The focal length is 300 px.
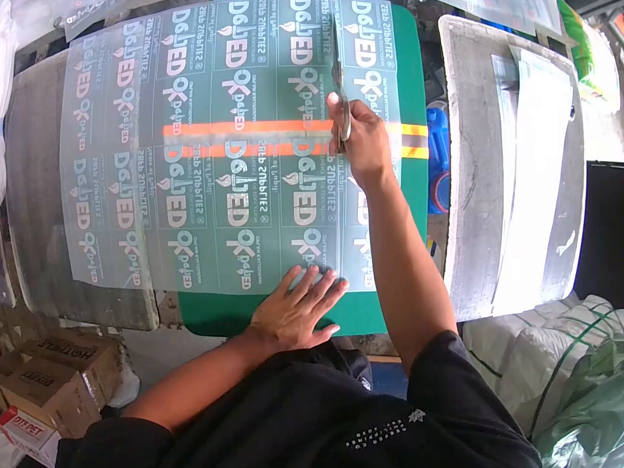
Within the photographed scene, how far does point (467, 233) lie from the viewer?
0.460 metres

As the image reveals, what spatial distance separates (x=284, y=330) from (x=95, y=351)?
56.21 inches

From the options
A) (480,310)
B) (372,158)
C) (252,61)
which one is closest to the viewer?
(372,158)

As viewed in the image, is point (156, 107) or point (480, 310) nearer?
point (156, 107)

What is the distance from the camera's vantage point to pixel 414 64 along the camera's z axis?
39.6cm

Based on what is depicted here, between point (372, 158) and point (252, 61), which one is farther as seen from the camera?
point (252, 61)

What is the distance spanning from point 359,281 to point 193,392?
29.2cm

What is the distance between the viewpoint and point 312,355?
521 millimetres

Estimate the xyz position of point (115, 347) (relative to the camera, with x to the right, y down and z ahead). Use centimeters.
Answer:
(-107.0, 63.5, 129.3)

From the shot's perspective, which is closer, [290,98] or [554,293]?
[290,98]

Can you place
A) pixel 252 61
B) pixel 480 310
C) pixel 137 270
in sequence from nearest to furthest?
pixel 252 61 → pixel 137 270 → pixel 480 310

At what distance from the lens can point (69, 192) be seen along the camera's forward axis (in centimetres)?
40.0

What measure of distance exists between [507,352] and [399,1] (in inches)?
59.09

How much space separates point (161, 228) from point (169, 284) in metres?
0.094

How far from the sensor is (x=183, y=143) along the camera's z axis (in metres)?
0.400

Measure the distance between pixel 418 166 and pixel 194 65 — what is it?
37.8cm

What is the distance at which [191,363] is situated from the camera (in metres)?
0.338

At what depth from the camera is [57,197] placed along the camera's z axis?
39.8cm

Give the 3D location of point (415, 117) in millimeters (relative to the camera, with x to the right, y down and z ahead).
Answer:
(162, -178, 417)

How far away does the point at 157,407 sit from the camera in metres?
0.256

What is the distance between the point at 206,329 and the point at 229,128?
0.340 m

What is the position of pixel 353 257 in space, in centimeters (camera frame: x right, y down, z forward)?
(6.4, 3.5, 45.4)

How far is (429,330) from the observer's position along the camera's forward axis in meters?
0.310
